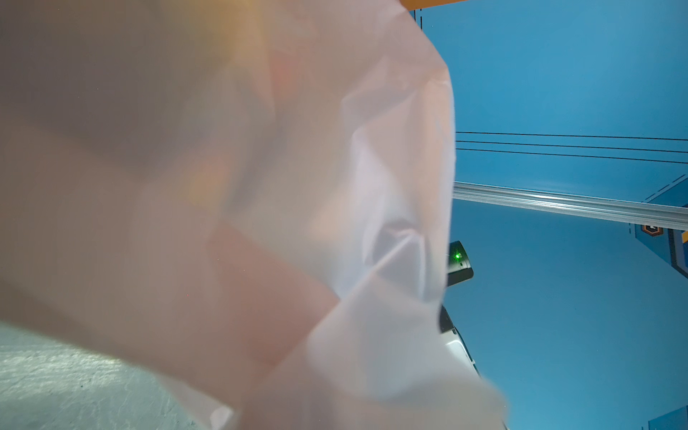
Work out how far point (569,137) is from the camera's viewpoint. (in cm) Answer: around 56.8 cm
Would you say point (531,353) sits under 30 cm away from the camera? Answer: nope
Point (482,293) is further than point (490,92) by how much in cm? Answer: around 18.6 cm
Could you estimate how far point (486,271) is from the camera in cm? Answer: around 75.0 cm
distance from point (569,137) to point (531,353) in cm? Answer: around 51.8 cm
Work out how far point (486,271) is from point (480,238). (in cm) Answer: around 10.3 cm
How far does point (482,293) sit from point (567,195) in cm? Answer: around 38.3 cm
